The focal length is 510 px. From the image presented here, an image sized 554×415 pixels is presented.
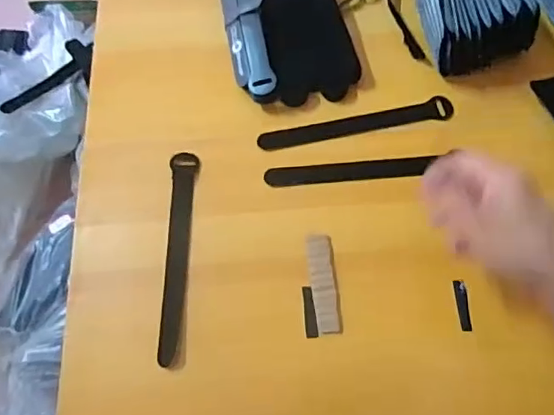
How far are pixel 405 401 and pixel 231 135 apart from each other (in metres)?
0.295

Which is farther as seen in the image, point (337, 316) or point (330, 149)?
point (330, 149)

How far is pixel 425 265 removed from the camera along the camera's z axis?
45.4 centimetres

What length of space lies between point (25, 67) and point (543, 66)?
2.747 ft

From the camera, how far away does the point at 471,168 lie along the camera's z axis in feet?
1.128

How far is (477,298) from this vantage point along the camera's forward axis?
43.4 centimetres

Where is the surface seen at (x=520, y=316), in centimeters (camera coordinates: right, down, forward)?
(20.0, 8.9, 40.8)

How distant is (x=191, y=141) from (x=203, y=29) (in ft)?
0.440

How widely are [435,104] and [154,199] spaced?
0.965 feet

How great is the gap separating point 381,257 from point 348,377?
111mm

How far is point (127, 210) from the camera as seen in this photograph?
469mm

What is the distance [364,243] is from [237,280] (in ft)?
0.398

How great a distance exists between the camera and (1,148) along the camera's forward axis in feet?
2.823

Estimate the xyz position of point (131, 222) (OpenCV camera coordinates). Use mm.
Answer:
(-131, 13, 466)

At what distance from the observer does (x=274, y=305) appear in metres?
0.456

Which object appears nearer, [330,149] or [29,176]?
[330,149]

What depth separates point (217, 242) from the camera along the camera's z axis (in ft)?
1.530

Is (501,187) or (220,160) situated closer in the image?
(501,187)

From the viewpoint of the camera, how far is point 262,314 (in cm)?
45.3

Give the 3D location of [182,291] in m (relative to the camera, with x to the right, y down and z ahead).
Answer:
(-0.083, 0.073, 0.452)

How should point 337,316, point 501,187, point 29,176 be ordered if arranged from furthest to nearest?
point 29,176, point 337,316, point 501,187

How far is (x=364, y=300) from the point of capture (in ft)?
1.514

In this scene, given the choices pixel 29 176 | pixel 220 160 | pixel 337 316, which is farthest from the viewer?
pixel 29 176
